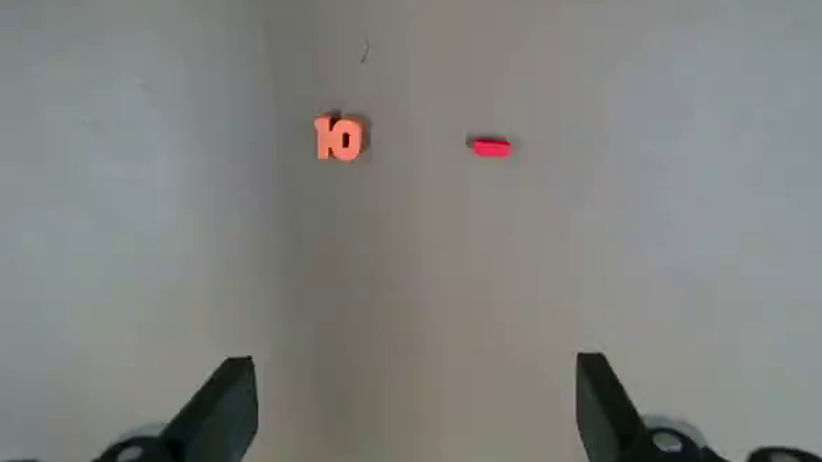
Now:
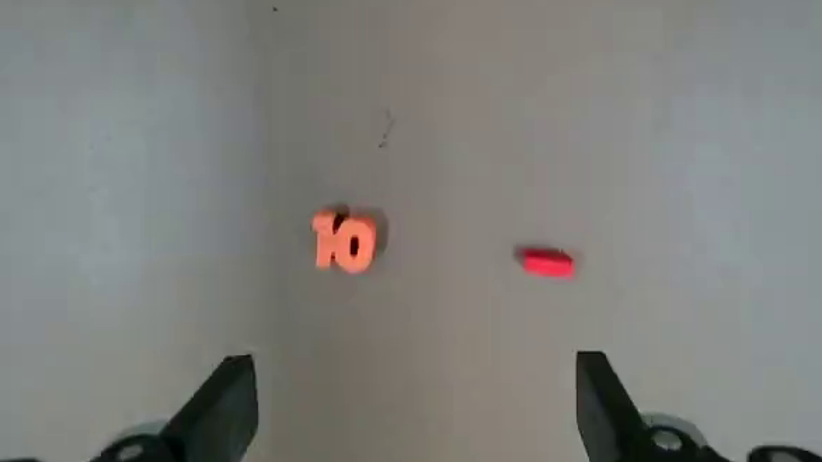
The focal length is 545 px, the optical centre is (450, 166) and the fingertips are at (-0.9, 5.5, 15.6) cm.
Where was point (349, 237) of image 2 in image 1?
[342, 133]
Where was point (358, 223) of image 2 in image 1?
[348, 123]
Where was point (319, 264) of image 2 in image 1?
[319, 156]
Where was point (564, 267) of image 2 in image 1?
[504, 150]
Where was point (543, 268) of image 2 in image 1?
[487, 150]
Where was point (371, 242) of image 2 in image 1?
[358, 136]
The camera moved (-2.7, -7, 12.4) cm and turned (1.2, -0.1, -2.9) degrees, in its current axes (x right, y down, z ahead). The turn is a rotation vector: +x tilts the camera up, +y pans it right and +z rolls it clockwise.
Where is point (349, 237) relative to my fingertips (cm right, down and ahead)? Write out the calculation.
Match in image 1: (342, 133)
Lens distortion: small
Without the rotation = (342, 133) rotated by (-1.2, 0.1, 2.9) degrees = (345, 139)
Disparity in y = 139 − 237 = -98 px
Pixels from centre = 139 − 166 = -27 px
Depth = (focal length × move down − pixels from centre × move ahead) ÷ disparity = (545 × (-7) − (-27) × 12.4) ÷ (-98) = (-3815 − (-334.8)) ÷ (-98) = -3480.2 ÷ (-98) = 35.5 cm
Right of the camera = (x − centre x) × depth ÷ focal length = (349 − 450) × 35.5 ÷ 545 = -6.6 cm
Down from the camera = (y − centre y) × depth ÷ focal length = (237 − 166) × 35.5 ÷ 545 = 4.6 cm
Offset = (right, down, depth) − fingertips = (-6.6, 4.6, 35.5) − (-0.9, 5.5, 15.6) = (-5.7, -0.9, 19.9) cm
Is that point where the fingertips would close? no
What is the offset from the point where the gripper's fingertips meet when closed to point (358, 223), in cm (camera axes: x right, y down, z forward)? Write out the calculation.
Match in image 1: (348, 123)
Lens distortion: small
Without the rotation = (348, 123) rotated by (-1.2, 0.1, 2.9) degrees = (351, 129)
Disparity in y = 129 − 223 = -94 px
Pixels from centre = 129 − 166 = -37 px
Depth = (focal length × move down − pixels from centre × move ahead) ÷ disparity = (545 × (-7) − (-37) × 12.4) ÷ (-94) = (-3815 − (-458.8)) ÷ (-94) = -3356.2 ÷ (-94) = 35.7 cm
Right of the camera = (x − centre x) × depth ÷ focal length = (358 − 450) × 35.7 ÷ 545 = -6.0 cm
Down from the camera = (y − centre y) × depth ÷ focal length = (223 − 166) × 35.7 ÷ 545 = 3.7 cm
Offset = (right, down, depth) − fingertips = (-6.0, 3.7, 35.7) − (-0.9, 5.5, 15.6) = (-5.1, -1.8, 20.1) cm
Is that point where the fingertips would close? no
